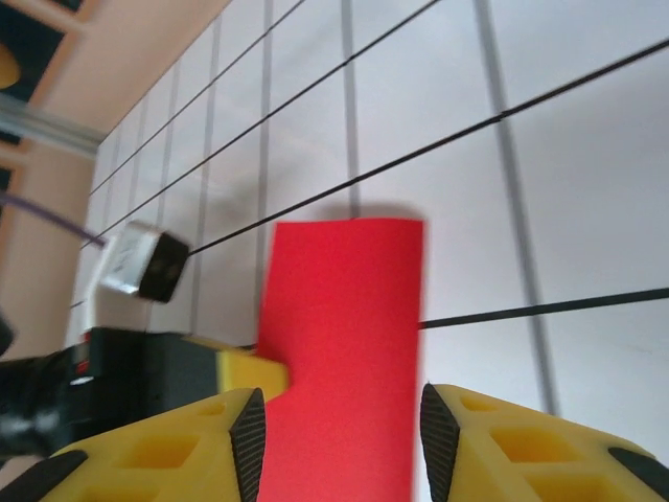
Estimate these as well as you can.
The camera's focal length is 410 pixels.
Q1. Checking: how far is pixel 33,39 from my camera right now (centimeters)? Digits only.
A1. 57.0

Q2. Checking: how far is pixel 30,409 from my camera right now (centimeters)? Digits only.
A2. 21.7

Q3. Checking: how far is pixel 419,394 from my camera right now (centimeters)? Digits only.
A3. 20.8

